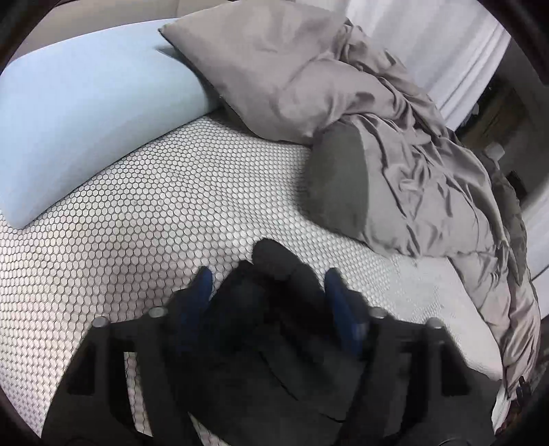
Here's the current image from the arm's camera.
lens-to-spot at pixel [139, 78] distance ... 0.236 meters
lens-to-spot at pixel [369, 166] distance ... 0.329 meters
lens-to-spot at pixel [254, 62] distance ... 0.315 meters
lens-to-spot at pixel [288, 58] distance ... 0.341 meters
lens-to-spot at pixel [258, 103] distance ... 0.348 meters
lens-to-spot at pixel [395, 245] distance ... 0.365 meters
